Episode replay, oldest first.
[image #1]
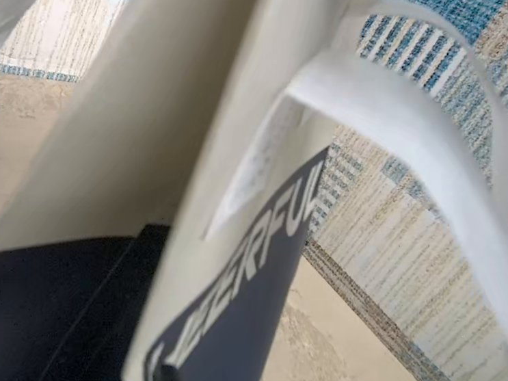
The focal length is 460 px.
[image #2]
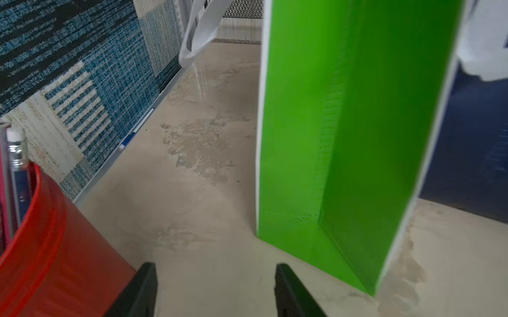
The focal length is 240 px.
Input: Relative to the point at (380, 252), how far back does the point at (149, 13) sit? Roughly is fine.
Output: About 9 inches
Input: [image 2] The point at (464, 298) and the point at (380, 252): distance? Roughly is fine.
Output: About 4 inches
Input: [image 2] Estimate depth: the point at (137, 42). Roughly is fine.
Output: About 15 inches
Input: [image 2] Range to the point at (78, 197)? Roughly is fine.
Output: About 13 inches
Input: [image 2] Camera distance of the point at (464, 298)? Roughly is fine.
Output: About 9 inches
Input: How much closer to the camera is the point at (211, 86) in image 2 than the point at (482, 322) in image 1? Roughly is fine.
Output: 4 inches
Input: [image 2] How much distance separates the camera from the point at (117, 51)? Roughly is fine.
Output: About 13 inches
